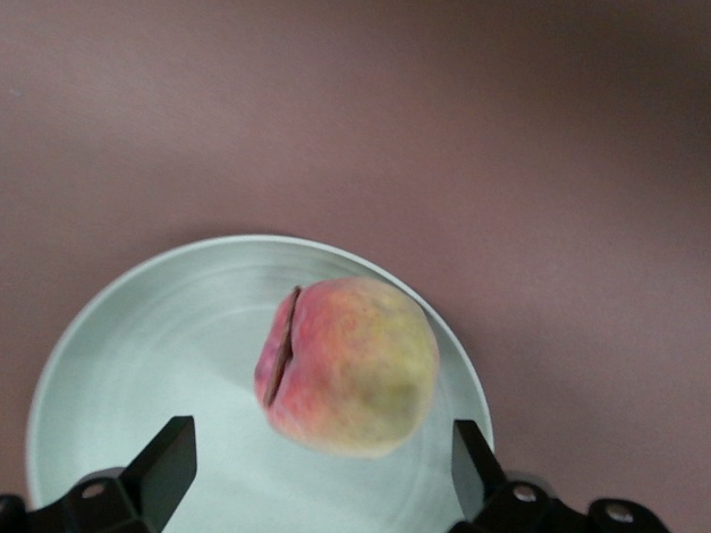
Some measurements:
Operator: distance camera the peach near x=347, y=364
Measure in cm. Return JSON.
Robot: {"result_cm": 15.8}
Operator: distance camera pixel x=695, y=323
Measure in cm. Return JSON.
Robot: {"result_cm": 23.4}
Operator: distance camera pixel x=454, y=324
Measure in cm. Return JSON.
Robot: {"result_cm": 23.4}
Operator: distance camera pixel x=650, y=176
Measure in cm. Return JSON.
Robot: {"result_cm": 22.8}
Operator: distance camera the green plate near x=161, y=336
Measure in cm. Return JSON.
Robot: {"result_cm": 22.5}
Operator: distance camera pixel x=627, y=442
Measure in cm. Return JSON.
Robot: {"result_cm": 23.9}
